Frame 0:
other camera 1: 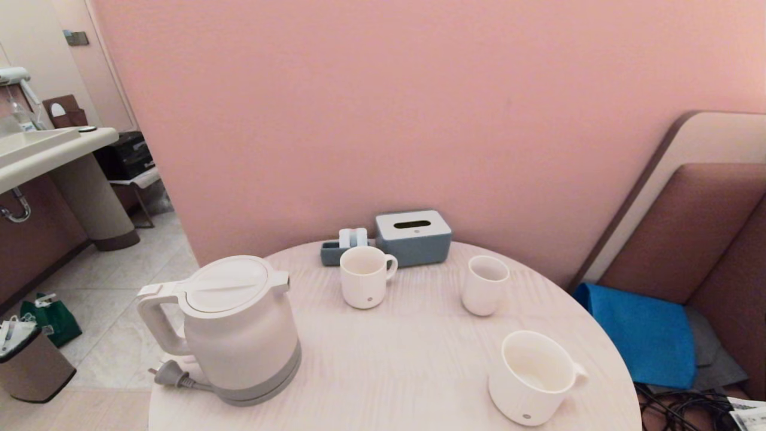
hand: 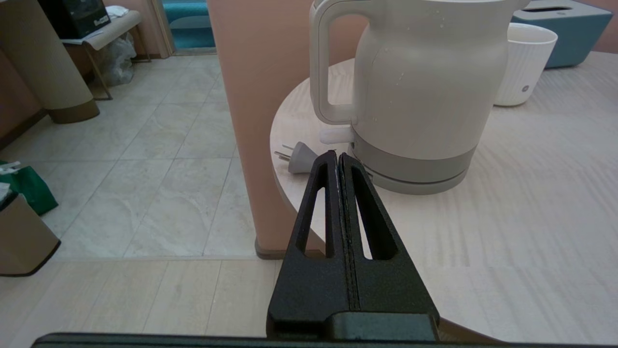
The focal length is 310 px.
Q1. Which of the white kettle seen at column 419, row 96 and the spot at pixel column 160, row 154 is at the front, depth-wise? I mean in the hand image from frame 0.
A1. The white kettle seen at column 419, row 96 is closer.

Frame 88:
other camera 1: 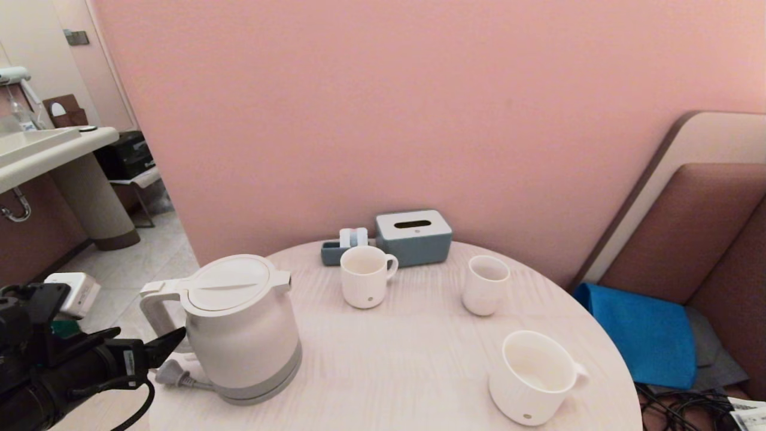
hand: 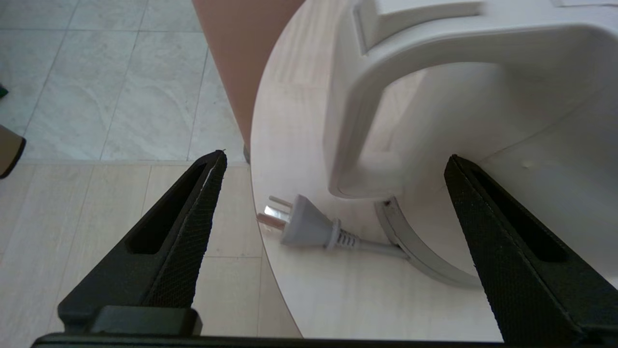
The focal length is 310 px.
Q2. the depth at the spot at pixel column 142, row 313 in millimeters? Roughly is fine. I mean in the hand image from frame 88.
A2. I'd estimate 60 millimetres.

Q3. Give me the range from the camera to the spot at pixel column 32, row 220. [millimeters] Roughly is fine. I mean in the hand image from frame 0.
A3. Its depth is about 1193 millimetres.

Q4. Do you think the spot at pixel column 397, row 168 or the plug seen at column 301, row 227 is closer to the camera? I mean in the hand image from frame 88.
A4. the spot at pixel column 397, row 168

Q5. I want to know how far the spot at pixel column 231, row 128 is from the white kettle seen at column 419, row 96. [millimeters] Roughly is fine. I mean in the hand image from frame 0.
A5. Roughly 1719 millimetres.

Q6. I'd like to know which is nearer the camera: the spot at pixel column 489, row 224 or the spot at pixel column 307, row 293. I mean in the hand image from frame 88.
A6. The spot at pixel column 489, row 224, by the look of it.

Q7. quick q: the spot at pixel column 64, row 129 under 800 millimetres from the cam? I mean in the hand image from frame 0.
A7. no

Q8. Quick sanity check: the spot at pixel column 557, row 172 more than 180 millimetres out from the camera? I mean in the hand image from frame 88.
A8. no

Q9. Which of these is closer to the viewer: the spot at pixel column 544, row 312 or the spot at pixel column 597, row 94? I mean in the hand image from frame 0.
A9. the spot at pixel column 544, row 312

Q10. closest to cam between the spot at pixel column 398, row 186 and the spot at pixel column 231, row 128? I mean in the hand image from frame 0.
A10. I'd say the spot at pixel column 398, row 186.

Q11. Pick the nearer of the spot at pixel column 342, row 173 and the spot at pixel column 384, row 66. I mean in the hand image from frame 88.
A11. The spot at pixel column 384, row 66 sits closer.

